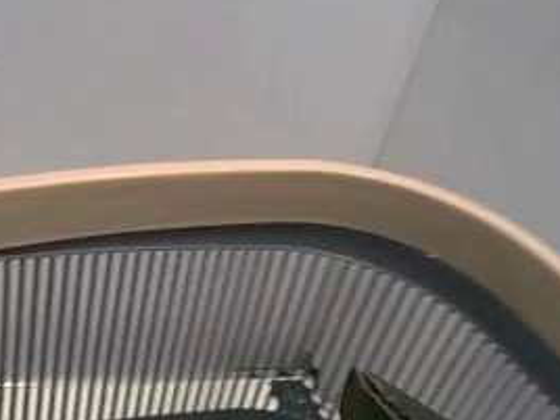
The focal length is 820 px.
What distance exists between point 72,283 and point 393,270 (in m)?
0.122

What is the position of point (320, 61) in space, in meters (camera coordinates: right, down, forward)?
(0.027, -0.104, 0.610)

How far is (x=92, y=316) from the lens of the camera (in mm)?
300

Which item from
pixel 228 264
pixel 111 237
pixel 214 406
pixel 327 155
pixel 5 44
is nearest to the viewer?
pixel 111 237

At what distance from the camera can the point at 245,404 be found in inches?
13.89

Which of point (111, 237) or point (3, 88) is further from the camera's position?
point (3, 88)

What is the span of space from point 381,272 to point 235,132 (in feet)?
1.024

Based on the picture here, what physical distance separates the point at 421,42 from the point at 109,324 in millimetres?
401

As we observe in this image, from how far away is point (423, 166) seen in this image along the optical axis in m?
0.622

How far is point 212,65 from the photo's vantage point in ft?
1.897

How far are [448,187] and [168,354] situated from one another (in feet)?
1.054

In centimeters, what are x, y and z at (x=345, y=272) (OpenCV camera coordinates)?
(2.5, 2.5, 32.6)

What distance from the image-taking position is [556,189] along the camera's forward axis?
0.502m

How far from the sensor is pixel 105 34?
0.536 m

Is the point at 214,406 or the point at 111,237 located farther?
the point at 214,406

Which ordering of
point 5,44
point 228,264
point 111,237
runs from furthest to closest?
point 5,44, point 228,264, point 111,237

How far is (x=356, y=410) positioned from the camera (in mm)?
144

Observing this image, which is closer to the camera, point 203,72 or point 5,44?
point 5,44

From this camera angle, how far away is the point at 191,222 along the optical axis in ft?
0.985

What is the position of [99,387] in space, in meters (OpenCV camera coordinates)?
(-0.072, 0.071, 0.315)

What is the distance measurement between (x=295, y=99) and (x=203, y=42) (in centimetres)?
8.8

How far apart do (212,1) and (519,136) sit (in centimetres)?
21.2

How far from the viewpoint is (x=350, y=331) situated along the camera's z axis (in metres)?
0.334
